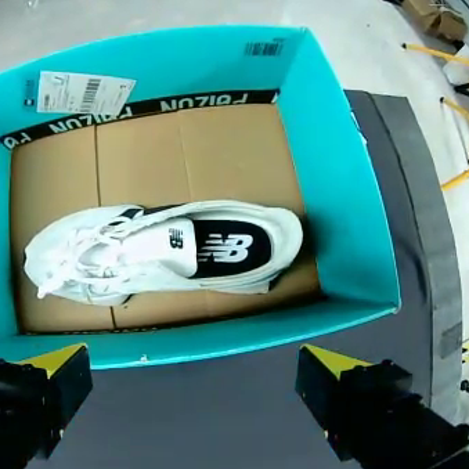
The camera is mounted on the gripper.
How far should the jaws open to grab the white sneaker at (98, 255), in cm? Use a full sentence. The breadth of the white sneaker at (98, 255) is about 7.3 cm.
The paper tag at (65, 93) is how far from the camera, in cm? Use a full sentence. The estimated depth of the paper tag at (65, 93) from the camera is 27.8 cm.
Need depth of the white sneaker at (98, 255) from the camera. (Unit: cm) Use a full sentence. Looking through the camera, the white sneaker at (98, 255) is about 25.7 cm away.
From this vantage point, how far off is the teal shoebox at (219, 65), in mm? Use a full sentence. Seen from the camera, the teal shoebox at (219, 65) lies at a depth of 279 mm.
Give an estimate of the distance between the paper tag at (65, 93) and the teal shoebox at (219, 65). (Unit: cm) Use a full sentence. The Euclidean distance from the paper tag at (65, 93) to the teal shoebox at (219, 65) measures 17.7 cm.
